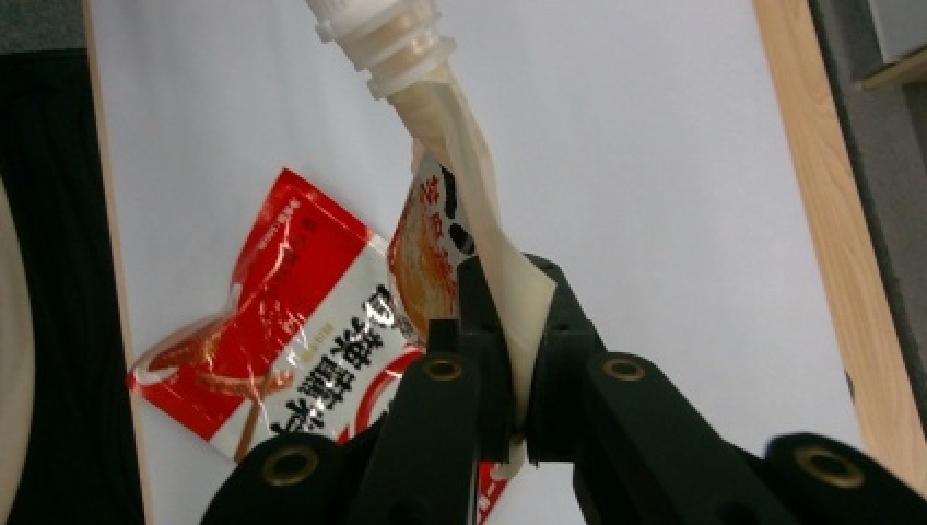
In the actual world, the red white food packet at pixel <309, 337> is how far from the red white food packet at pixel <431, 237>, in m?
0.170

